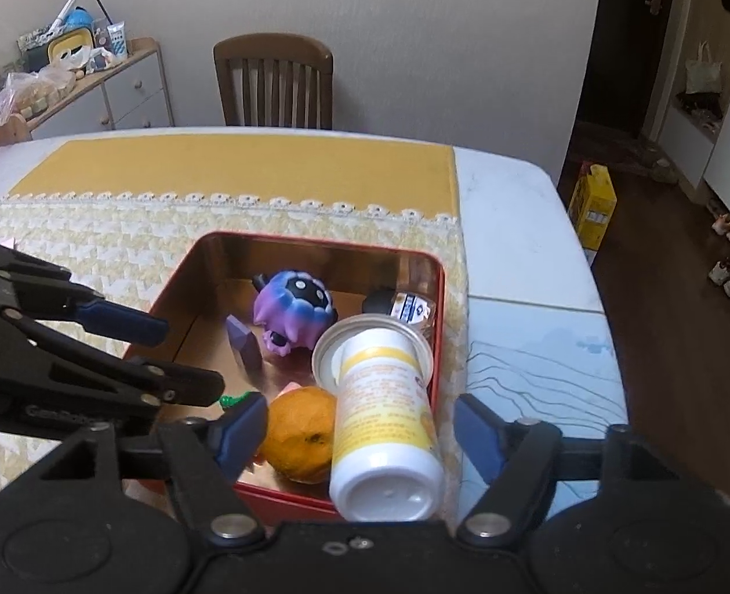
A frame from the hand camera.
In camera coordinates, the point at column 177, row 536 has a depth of 5.0 cm.
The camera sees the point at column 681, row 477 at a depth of 6.2 cm.
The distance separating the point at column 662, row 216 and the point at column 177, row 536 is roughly 237.6 cm.
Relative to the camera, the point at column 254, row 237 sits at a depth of 31.1 cm.
